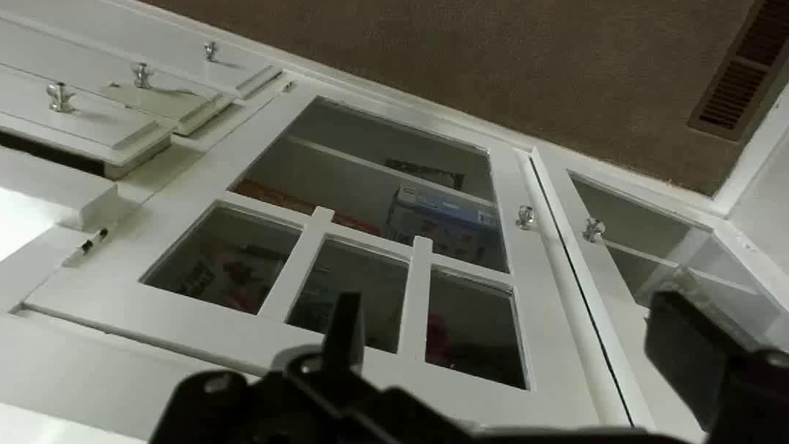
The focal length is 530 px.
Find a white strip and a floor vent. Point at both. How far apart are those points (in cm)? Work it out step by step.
White strip: pixel (291, 278), depth: about 53.8 cm
Floor vent: pixel (787, 2), depth: about 111.9 cm
Gap across the image: about 105.6 cm
Depth gap = 111.9 - 53.8 = 58.1 cm
Distance = sqrt(gap across the image^2 + depth gap^2) = sqrt(105.6^2 + 58.1^2) = 120.5 cm
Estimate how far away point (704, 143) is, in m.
1.27
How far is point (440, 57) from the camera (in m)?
1.24
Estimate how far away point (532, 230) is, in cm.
83.2
